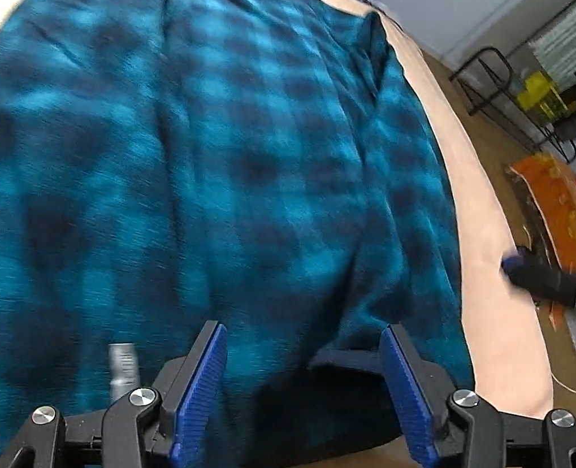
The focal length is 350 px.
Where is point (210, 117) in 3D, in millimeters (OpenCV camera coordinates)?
(-56, -84, 240)

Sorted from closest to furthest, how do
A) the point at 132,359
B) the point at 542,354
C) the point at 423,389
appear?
the point at 423,389 < the point at 132,359 < the point at 542,354

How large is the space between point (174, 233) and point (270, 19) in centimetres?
31.7

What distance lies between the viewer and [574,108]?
188.3 centimetres

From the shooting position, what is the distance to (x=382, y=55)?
1.322 ft

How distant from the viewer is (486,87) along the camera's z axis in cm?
213.2

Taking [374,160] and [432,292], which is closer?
[432,292]

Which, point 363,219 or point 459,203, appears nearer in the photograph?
point 363,219

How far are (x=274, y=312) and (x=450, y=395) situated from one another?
0.122 metres

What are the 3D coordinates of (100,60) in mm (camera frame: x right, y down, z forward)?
(-127, -118, 192)

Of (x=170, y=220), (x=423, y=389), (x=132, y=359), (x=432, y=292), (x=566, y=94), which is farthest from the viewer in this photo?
(x=566, y=94)

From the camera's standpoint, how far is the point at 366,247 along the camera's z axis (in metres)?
0.226

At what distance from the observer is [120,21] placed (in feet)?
0.691

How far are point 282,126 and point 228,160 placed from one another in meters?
0.064

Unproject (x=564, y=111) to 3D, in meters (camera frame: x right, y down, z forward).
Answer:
(2.027, -0.936, 1.876)

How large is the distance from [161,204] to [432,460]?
15.6cm

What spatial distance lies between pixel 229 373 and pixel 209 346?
6.5cm

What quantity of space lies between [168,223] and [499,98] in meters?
2.780

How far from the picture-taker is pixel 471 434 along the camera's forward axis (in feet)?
0.203

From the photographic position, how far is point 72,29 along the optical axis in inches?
7.43

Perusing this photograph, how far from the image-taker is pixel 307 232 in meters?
0.226

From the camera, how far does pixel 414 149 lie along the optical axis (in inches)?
11.83

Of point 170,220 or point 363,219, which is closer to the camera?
point 170,220
